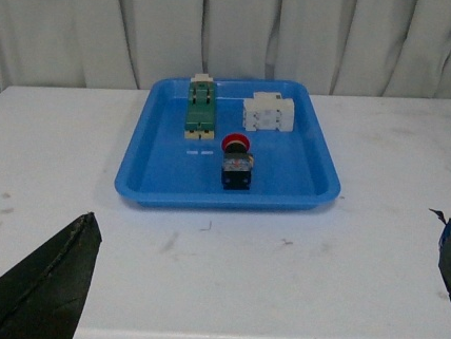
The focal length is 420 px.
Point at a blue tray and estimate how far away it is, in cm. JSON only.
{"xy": [170, 170], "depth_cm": 55.5}
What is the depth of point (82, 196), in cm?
50.9
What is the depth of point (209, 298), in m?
0.39
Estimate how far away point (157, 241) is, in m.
0.45
